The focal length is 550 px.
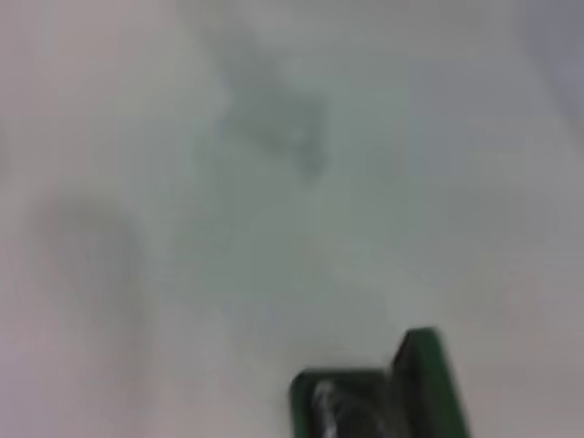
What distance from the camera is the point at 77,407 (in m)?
0.290

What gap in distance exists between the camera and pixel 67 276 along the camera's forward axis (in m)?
0.325

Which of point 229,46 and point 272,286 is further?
point 229,46

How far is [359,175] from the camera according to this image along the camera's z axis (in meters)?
0.452

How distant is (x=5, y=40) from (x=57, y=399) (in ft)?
0.865

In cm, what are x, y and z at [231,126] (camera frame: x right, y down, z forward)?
(-5.3, -7.3, 43.3)

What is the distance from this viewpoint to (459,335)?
401 millimetres

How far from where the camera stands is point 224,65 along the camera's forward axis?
469mm

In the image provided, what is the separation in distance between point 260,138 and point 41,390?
23.6 cm

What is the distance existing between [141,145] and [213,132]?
57mm

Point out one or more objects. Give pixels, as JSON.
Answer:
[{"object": "case", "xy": [428, 379]}, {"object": "glasses", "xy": [327, 405]}]

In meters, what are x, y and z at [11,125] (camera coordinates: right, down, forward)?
(-0.187, -0.062, 0.364)

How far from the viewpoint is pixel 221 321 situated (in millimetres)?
344

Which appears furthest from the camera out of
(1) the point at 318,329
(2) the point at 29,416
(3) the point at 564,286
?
(3) the point at 564,286

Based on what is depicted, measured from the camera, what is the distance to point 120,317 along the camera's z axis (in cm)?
32.4

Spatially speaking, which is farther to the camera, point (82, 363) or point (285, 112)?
point (285, 112)

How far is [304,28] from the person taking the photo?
533mm

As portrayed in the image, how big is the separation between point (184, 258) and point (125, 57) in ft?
0.586
